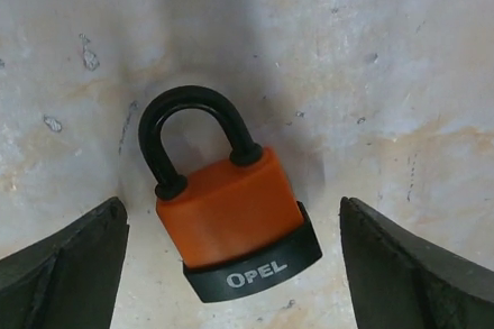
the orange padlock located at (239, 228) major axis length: 2.8 inches
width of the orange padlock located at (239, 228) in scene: 1.6 inches
